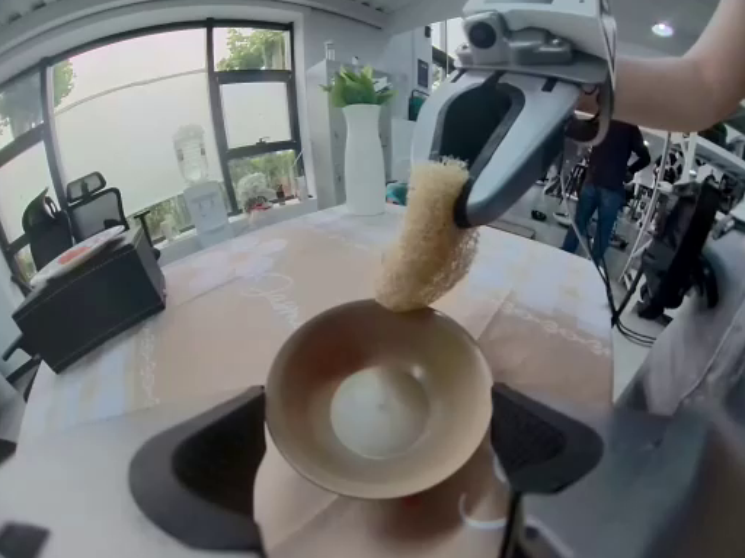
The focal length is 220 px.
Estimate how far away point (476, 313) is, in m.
0.205
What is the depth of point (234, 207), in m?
2.057
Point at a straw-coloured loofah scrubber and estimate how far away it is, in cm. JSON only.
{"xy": [431, 257], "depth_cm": 11.1}
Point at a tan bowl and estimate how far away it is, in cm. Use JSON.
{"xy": [418, 410], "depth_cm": 11.5}
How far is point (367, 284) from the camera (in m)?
0.250
